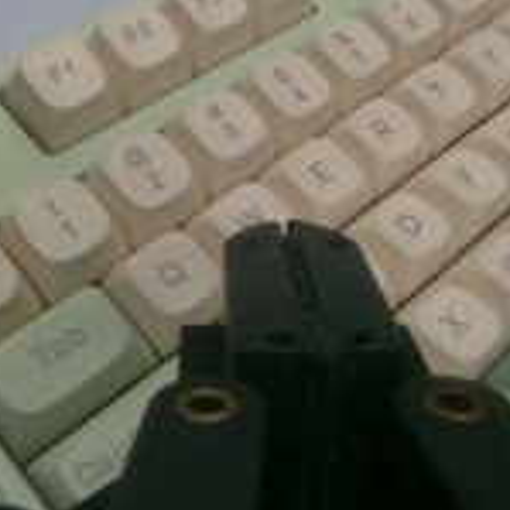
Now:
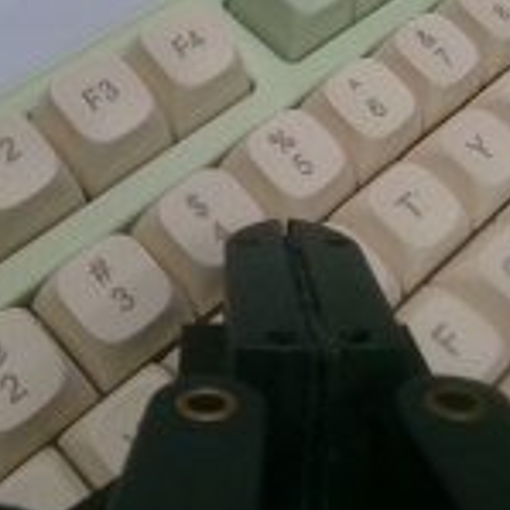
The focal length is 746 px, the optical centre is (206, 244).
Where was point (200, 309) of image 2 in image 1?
[283, 147]
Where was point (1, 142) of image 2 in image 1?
[139, 23]
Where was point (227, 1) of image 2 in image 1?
out of view
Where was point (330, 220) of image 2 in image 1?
[378, 97]
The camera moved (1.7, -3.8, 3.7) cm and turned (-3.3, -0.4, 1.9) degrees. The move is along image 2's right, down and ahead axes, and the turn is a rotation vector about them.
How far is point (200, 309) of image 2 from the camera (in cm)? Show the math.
Same point in image 1: (283, 147)
Lens distortion: small
With the camera's turn undone = (283, 147) rotated by (3.3, 0.4, -1.9) degrees = (285, 100)
Shift in y = 100 − 309 = -209 px
Pixels from centre = 100 − 244 = -144 px
Depth = (focal length × move down − pixels from centre × move ahead) ÷ shift = (746 × (-3.8) − (-144) × 3.7) ÷ (-209) = (-2834.8 − (-532.8)) ÷ (-209) = -2302 ÷ (-209) = 11.0 cm
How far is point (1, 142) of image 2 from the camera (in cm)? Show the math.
Same point in image 1: (139, 23)
Lens distortion: small
With the camera's turn undone = (139, 23) rotated by (3.3, 0.4, -1.9) degrees = (135, -22)
Shift in y = -22 − 142 = -164 px
Pixels from centre = -22 − 244 = -266 px
Depth = (focal length × move down − pixels from centre × move ahead) ÷ shift = (746 × (-3.8) − (-266) × 3.7) ÷ (-164) = (-2834.8 − (-984.2)) ÷ (-164) = -1850.6 ÷ (-164) = 11.3 cm
